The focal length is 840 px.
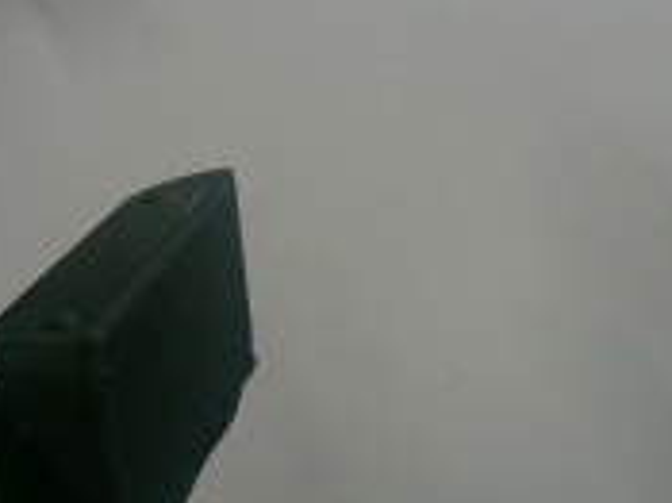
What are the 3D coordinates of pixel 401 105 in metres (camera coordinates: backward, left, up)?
(-0.218, -0.018, 0.038)

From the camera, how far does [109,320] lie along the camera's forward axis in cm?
7.5

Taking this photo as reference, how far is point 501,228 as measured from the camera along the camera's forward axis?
19.3cm

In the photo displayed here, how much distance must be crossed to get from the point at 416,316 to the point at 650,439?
0.194 ft

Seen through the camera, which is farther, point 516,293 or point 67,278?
point 516,293

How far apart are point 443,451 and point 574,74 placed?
0.318ft

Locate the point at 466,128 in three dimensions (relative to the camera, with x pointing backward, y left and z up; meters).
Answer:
(-0.207, -0.033, 0.031)

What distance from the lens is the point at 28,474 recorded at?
7.8 cm

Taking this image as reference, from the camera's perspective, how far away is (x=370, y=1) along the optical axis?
23.6 centimetres

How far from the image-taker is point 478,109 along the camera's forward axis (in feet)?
0.683

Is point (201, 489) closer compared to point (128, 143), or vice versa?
point (201, 489)

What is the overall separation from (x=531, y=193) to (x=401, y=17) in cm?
6.8

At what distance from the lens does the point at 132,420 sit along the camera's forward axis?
7.8 cm

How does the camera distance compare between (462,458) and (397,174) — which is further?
(397,174)

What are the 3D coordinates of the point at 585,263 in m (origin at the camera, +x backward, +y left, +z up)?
(-0.181, -0.056, -0.003)

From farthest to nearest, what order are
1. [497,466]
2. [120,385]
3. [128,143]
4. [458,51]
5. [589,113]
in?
[128,143], [458,51], [589,113], [497,466], [120,385]

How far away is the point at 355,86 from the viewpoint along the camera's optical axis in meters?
0.226

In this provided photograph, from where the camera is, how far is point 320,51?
0.773ft

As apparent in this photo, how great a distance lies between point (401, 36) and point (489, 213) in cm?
6.1

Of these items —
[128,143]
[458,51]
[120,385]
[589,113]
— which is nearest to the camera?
[120,385]

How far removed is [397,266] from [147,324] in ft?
0.404

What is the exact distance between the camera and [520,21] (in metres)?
0.214

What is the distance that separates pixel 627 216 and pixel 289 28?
114mm
